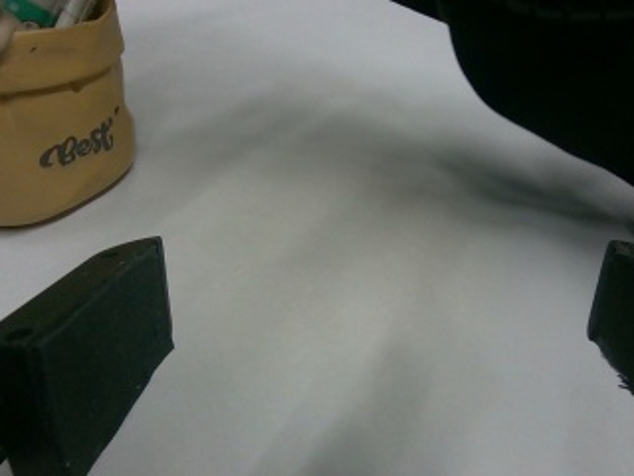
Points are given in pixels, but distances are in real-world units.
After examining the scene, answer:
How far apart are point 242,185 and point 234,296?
7.1 centimetres

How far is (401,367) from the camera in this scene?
0.17 m

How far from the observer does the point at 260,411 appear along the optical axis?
149 mm

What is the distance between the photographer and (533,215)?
0.853 ft

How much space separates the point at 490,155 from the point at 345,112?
107 mm

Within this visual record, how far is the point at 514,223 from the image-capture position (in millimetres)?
251

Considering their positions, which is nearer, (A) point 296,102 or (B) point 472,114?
(A) point 296,102

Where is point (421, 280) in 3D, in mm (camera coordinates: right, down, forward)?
(50, 21, 205)

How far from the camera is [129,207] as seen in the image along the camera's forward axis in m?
0.20

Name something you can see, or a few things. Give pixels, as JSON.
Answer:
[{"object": "dark sleeve", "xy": [613, 90]}]

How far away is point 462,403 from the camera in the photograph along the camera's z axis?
16.4 cm

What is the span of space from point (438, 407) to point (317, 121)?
19.4 cm

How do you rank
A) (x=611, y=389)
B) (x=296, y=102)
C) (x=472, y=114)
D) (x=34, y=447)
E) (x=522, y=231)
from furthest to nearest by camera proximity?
1. (x=472, y=114)
2. (x=296, y=102)
3. (x=522, y=231)
4. (x=611, y=389)
5. (x=34, y=447)

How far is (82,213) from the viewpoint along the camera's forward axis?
196mm

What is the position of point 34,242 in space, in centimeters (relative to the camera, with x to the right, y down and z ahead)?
(-11.5, 0.2, 18.0)

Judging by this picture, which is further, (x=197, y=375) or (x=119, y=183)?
(x=119, y=183)

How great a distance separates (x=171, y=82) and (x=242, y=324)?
0.622 feet

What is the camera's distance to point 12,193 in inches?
6.55
